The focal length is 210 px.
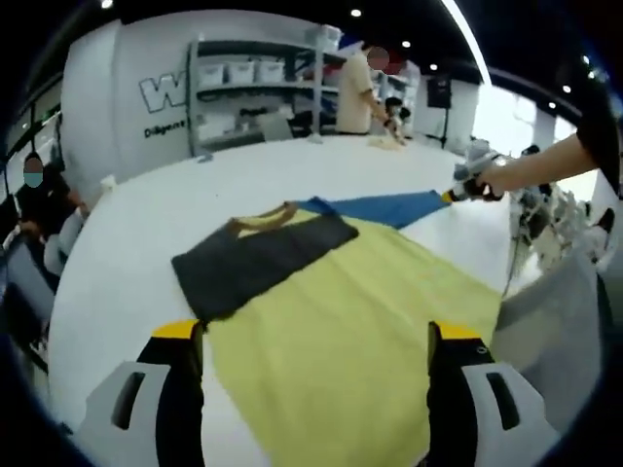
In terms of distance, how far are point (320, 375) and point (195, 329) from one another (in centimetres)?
13.3

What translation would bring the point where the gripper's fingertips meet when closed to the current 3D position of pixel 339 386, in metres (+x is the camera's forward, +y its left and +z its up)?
(0.029, -0.024, -0.091)

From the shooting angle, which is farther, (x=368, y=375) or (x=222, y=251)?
(x=222, y=251)

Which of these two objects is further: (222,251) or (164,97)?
(164,97)

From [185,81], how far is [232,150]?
6.300ft

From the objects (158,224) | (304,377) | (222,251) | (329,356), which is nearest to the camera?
(304,377)

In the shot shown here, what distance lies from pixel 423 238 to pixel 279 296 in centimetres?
28.4

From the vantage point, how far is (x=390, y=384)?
0.151m

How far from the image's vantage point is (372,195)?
0.509m

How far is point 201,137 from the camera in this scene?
1.670 m

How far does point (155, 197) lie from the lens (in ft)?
1.583

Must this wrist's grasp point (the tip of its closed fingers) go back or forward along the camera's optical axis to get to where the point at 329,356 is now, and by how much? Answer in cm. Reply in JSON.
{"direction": "forward", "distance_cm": 5.5}

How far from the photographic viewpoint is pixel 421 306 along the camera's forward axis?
229 millimetres

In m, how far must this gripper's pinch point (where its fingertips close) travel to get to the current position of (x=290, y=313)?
0.106

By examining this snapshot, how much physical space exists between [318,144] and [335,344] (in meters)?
1.032

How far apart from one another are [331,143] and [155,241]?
3.344 ft

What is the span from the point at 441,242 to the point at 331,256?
0.743ft

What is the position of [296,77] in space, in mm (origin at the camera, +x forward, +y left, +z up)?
(2470, 296, 2357)

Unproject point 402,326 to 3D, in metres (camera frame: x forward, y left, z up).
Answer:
(0.207, -0.100, -0.107)

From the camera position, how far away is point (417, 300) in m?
0.238

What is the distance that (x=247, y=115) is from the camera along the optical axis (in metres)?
2.361

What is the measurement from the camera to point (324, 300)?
23.9 cm

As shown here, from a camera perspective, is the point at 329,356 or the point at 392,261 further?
the point at 392,261

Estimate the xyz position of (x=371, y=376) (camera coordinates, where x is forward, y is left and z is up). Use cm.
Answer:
(16.1, -5.4, -13.8)

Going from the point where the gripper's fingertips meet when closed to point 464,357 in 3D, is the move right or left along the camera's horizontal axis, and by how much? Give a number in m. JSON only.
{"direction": "right", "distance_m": 0.067}

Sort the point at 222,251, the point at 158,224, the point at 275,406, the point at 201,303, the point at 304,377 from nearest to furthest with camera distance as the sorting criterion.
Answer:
the point at 275,406 < the point at 304,377 < the point at 201,303 < the point at 222,251 < the point at 158,224

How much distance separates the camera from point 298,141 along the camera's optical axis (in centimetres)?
111.1
